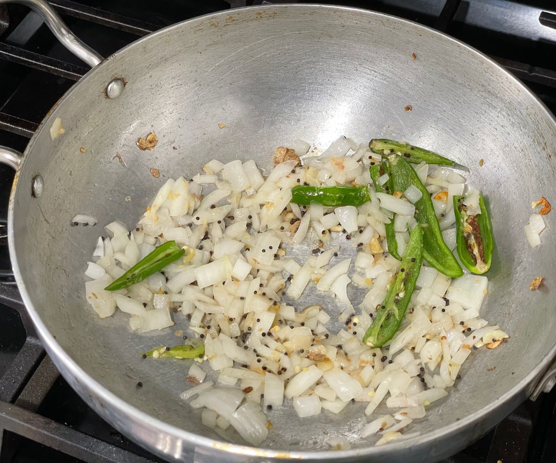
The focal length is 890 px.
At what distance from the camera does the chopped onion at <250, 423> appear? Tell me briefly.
Somewhere near 15.4 inches.
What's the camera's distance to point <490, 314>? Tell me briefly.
Point <490, 314> sits about 17.1 inches away.
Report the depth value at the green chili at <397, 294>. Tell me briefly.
Estimated at 17.2 inches.
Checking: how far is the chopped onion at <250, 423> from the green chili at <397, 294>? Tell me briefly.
Just about 3.9 inches.
